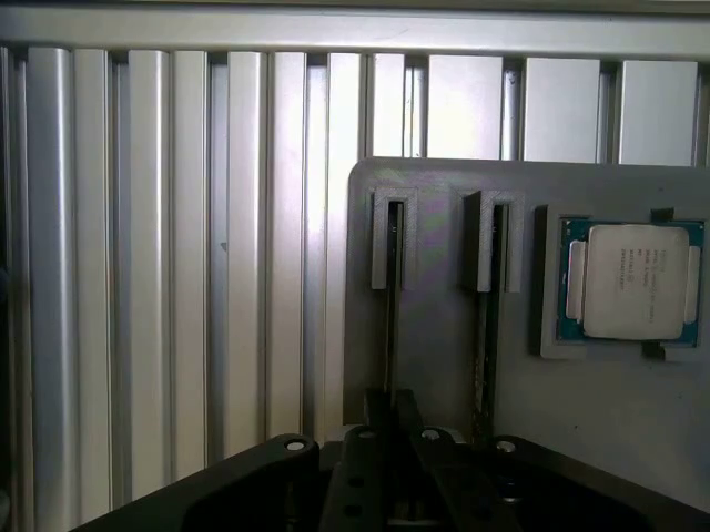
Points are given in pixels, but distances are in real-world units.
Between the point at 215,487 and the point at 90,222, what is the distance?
141mm

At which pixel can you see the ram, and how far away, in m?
(391,290), 0.152 m

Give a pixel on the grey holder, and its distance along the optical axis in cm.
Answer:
(444, 331), 17.1 cm

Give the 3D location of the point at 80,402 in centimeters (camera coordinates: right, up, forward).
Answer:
(-11.5, -5.5, 18.2)

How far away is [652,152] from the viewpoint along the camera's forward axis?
0.177 metres

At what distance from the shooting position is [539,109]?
17.7 centimetres

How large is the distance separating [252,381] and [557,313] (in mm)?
124

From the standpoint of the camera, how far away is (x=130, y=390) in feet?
0.600

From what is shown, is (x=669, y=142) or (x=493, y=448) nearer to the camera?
(x=493, y=448)

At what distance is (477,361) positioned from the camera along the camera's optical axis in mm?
167

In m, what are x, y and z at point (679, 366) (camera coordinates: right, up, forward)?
(0.130, -0.038, 0.172)

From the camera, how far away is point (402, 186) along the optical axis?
16.8 cm

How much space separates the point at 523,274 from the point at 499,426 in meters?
0.061

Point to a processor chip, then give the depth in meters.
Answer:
(634,284), 0.157 meters

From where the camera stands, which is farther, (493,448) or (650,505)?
(493,448)

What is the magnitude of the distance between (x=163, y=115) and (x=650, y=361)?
0.220m

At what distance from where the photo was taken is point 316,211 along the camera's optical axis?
18.0 centimetres

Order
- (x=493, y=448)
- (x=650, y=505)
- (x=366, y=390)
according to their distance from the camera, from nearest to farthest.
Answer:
(x=650, y=505) < (x=493, y=448) < (x=366, y=390)

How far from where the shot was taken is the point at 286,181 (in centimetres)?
17.9

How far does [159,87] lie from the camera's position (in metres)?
0.177
